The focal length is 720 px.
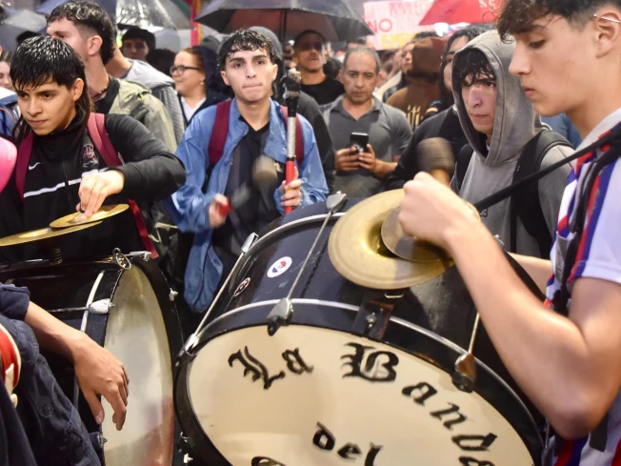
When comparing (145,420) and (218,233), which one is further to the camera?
(218,233)

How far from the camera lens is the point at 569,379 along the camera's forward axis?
4.51 ft

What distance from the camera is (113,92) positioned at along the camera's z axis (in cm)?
470

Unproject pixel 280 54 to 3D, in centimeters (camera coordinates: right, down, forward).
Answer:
(-19, -116, 459)

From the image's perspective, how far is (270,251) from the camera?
2252 mm

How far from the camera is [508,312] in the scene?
143 centimetres

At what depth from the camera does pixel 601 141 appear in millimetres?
1546

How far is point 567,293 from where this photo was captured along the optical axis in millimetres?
1635

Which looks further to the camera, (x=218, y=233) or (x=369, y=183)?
(x=369, y=183)

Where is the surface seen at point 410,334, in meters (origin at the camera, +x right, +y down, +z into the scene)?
(0.24, 0.24, 1.76)

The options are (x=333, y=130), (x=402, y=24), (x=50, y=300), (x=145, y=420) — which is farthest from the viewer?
(x=402, y=24)

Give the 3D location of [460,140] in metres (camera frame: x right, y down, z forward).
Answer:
(0.93, -0.58, 4.44)

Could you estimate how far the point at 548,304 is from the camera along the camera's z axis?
5.81ft

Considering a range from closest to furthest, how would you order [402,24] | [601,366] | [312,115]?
1. [601,366]
2. [312,115]
3. [402,24]

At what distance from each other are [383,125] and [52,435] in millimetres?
4772

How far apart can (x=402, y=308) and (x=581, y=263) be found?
0.48 metres

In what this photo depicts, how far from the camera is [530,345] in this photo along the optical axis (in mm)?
1404

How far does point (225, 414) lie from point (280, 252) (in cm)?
52

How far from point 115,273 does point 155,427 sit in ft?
2.72

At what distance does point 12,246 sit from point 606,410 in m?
1.95

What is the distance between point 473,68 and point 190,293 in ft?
6.62

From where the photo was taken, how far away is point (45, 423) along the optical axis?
5.72 ft

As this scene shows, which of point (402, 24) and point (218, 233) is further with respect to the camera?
point (402, 24)
